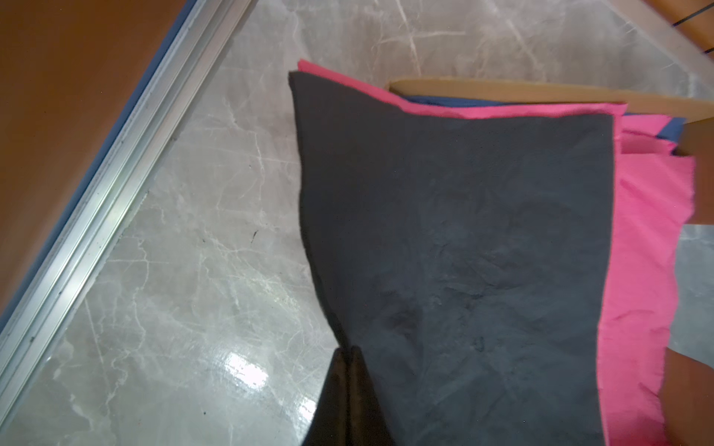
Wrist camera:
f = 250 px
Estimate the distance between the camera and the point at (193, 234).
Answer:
It's roughly 175 mm from the lens.
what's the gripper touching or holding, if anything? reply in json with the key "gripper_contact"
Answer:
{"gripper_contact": "the edge of a dark grey cloth"}
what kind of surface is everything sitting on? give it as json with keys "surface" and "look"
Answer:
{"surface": "shiny grey surface", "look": "marble-like with pale veins"}
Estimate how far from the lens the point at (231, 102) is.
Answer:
It's about 173 mm away.
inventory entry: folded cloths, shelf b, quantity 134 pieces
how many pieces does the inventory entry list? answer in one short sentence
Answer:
the entry lists 134 pieces.
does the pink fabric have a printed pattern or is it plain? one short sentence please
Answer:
the pink fabric looks plain, with no printed pattern.
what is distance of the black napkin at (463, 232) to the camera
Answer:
151 mm from the camera.
